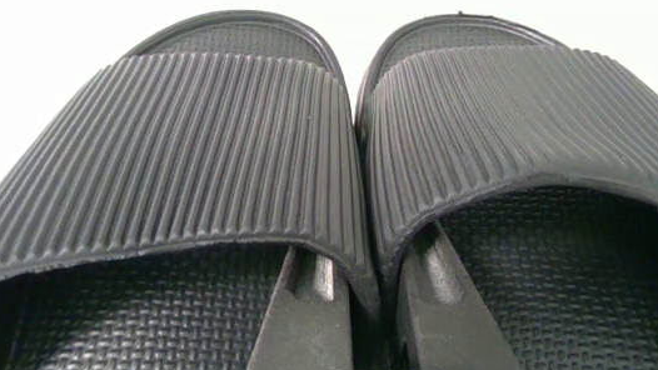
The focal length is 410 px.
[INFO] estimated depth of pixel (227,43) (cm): 14
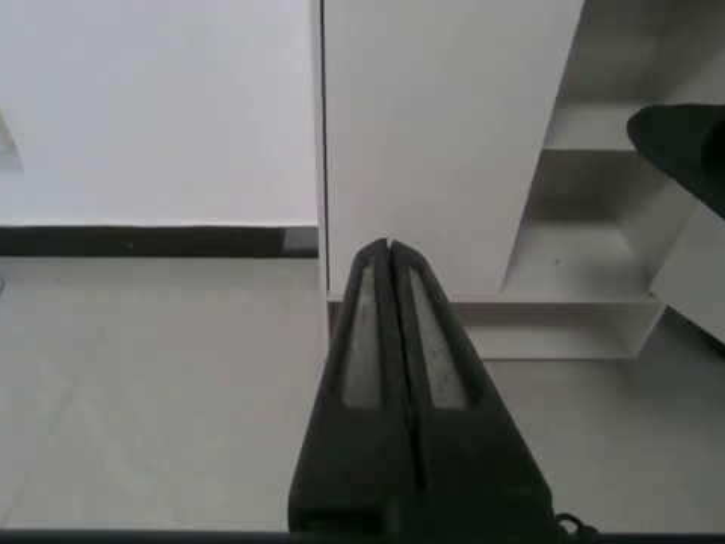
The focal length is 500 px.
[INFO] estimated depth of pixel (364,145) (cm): 59
